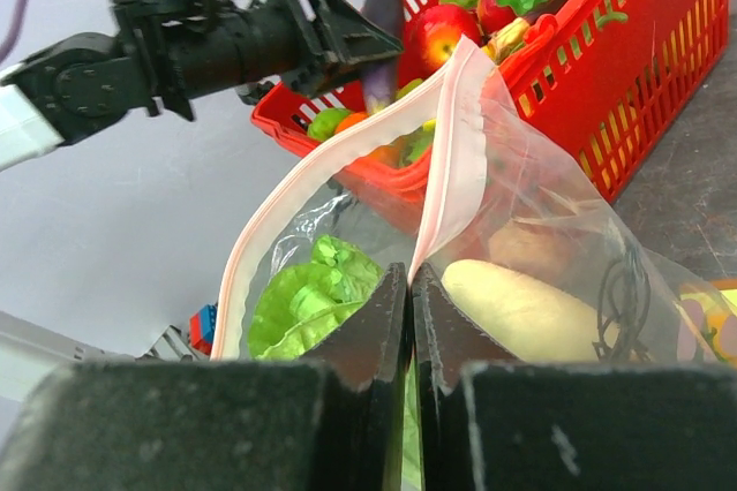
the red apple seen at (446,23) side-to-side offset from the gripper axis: right: 3 centimetres
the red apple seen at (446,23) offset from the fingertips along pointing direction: 41 centimetres
